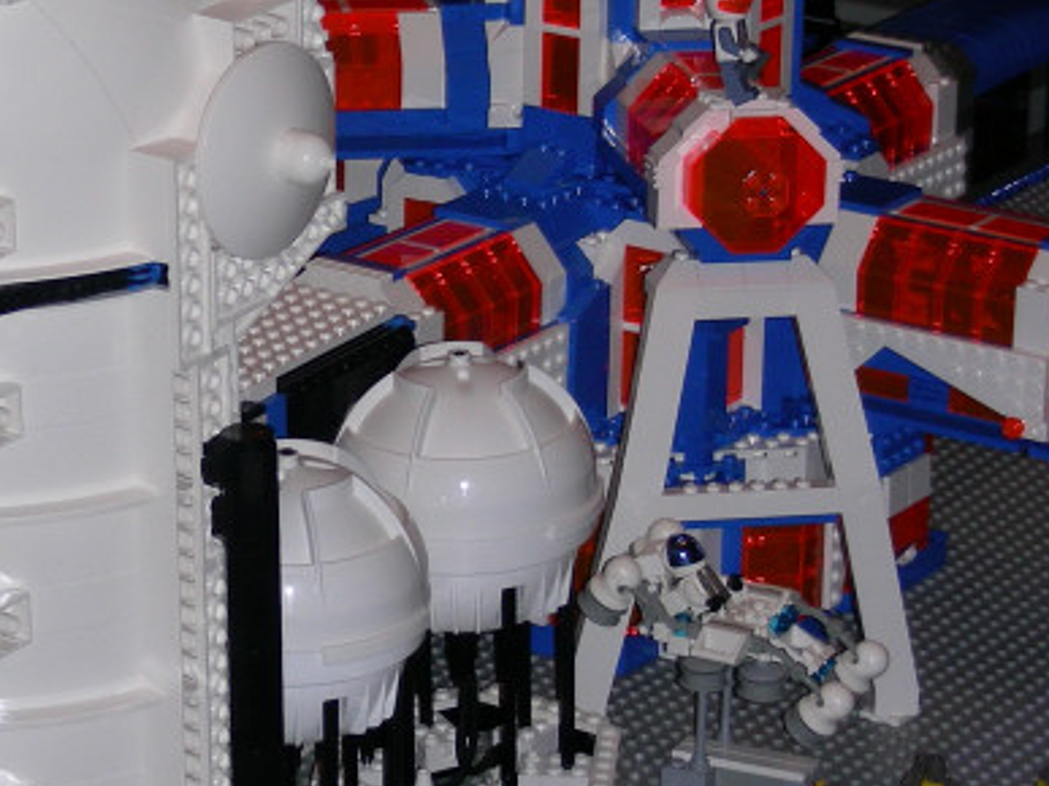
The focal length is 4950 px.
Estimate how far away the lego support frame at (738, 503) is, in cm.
172.1
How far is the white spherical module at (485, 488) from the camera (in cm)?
164.8
